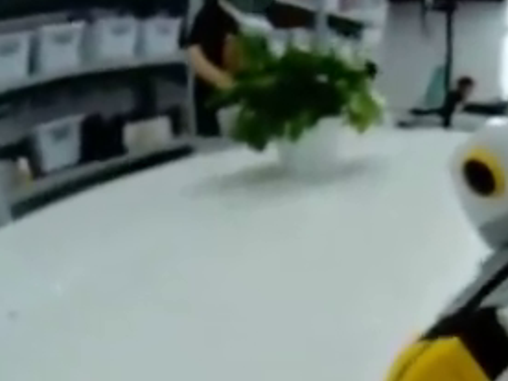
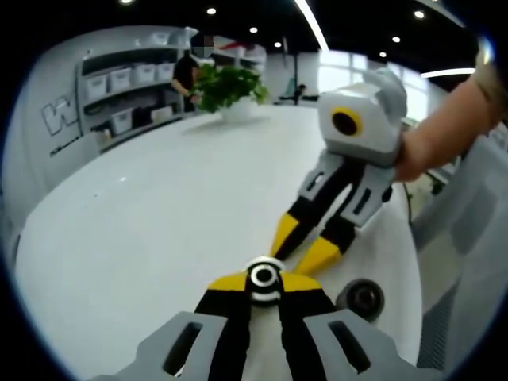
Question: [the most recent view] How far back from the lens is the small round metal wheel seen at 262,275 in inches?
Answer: 4.8

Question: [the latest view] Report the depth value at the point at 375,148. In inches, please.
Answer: 4.2

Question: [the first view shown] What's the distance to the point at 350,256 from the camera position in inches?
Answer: 16.7

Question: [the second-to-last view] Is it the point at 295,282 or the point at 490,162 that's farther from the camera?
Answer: point at 295,282

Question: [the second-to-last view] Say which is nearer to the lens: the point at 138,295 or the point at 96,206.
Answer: point at 138,295

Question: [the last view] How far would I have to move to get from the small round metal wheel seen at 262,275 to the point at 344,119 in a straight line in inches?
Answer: 5.4

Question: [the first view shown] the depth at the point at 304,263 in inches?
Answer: 16.5

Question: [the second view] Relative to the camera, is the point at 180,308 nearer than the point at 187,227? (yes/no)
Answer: Yes.

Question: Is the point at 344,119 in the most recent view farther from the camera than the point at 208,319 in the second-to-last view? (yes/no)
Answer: No.

